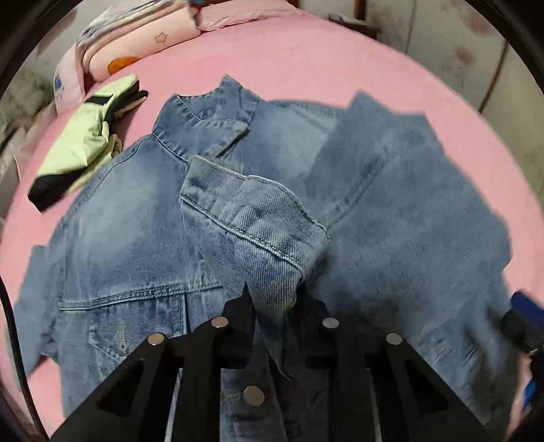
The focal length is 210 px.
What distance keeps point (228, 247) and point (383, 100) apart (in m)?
0.35

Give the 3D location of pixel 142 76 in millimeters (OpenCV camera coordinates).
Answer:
(-427, -517, 455)

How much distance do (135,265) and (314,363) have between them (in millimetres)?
177

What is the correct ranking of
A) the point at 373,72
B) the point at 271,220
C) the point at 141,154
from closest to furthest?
the point at 271,220
the point at 141,154
the point at 373,72

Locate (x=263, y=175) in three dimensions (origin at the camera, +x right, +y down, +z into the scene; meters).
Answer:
(-0.007, -0.054, 0.200)

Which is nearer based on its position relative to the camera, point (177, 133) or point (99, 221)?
point (99, 221)

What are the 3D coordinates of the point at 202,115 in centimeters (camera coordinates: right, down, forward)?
(-9.9, -16.6, 25.7)

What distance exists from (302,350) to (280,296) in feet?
0.11

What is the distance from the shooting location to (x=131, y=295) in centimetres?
15.1

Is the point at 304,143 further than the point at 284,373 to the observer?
Yes

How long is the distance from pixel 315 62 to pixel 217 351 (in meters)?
0.52

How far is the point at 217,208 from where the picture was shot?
0.413 ft

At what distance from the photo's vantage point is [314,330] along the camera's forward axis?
0.08m

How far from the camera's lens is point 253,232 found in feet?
0.36

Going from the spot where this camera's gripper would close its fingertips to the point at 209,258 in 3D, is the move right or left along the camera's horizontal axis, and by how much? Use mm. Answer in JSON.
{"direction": "left", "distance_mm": 40}

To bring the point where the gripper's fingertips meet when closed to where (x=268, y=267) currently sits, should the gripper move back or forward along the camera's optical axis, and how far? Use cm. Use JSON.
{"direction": "back", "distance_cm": 2.8}

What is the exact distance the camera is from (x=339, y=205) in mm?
172

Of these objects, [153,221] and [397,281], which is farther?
[153,221]

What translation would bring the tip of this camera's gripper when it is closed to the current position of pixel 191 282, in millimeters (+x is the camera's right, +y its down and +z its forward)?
(-63, 6, 24)

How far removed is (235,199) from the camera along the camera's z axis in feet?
0.41

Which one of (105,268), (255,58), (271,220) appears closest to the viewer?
(271,220)

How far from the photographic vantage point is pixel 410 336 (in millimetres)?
117

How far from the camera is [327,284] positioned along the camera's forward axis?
0.478 feet

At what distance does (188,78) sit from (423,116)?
0.48 metres

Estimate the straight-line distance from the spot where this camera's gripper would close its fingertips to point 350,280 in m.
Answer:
0.06

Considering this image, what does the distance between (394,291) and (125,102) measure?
518mm

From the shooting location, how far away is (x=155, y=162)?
22.6cm
